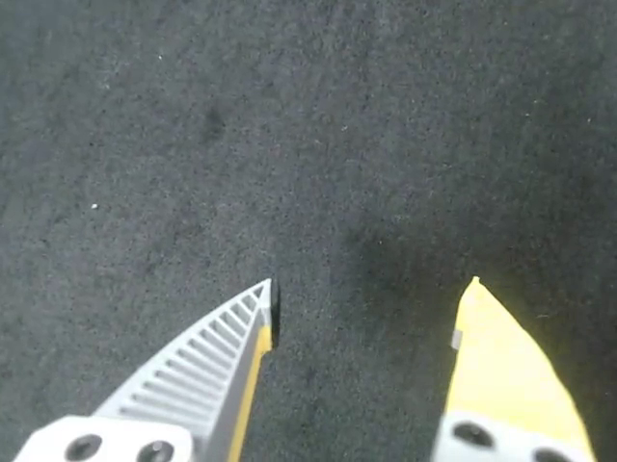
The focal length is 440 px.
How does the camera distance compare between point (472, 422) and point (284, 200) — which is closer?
point (472, 422)

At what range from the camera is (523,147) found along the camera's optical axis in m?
0.172

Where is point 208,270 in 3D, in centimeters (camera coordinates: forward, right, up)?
(17.6, -3.6, -1.8)

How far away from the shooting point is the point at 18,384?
0.179 metres

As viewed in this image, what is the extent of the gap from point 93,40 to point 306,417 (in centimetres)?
17.2

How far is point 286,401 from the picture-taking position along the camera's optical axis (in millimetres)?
178

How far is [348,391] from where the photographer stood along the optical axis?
17.7 centimetres

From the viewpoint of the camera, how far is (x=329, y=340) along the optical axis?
0.579ft

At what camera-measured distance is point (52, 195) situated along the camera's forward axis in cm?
17.6

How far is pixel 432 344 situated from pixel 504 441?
10.6 centimetres

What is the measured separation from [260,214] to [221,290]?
0.035m

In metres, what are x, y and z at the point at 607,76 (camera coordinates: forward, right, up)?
(0.170, 0.121, 0.058)

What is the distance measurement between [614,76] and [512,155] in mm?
50

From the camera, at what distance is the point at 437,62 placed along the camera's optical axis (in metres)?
0.171

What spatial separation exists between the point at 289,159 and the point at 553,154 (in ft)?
0.339

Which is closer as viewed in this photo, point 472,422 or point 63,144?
point 472,422

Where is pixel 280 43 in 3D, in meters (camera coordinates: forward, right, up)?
(0.171, -0.007, 0.071)

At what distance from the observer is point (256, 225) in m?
0.175

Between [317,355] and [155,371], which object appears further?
[317,355]

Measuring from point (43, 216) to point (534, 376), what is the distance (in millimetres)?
176

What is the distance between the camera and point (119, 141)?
0.572ft
